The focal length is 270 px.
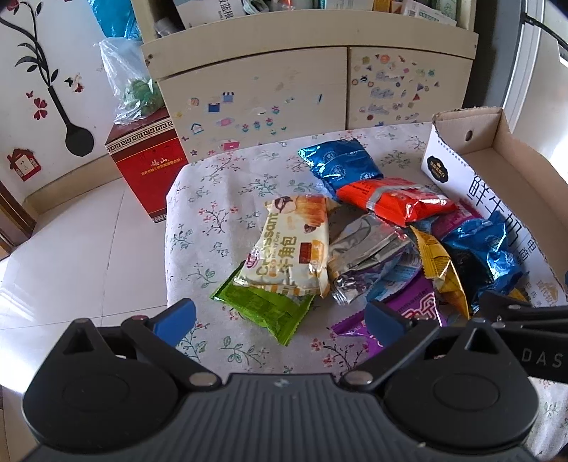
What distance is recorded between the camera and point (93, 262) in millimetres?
679

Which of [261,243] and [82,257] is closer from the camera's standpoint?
[261,243]

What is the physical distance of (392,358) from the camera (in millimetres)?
65

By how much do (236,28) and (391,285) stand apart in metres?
0.344

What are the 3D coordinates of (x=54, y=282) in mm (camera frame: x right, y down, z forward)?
(-778, 152, 653)

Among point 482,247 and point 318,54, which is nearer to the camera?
point 482,247

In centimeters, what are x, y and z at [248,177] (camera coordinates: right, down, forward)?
(-4.6, -8.6, 36.8)

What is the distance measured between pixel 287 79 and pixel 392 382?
380 mm

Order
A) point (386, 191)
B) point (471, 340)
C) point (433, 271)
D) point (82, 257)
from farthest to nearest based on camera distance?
1. point (82, 257)
2. point (386, 191)
3. point (433, 271)
4. point (471, 340)

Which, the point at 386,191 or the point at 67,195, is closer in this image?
the point at 386,191

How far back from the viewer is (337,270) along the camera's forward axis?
222 mm

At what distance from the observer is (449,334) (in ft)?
0.248

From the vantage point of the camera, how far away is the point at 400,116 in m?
0.408

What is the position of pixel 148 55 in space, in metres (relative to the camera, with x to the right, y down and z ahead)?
(-0.173, -0.240, 0.253)

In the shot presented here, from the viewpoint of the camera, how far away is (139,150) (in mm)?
537

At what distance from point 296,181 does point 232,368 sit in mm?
244

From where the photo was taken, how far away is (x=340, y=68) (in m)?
0.324

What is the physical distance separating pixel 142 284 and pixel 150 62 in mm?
534

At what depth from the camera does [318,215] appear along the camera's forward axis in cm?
23.4

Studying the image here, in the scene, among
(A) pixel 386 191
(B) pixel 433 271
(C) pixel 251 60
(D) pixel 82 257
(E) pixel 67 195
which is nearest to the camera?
(B) pixel 433 271

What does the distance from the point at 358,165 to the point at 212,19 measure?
0.279m

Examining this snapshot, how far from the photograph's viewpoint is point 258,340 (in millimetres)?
223

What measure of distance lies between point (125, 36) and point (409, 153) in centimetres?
74.1
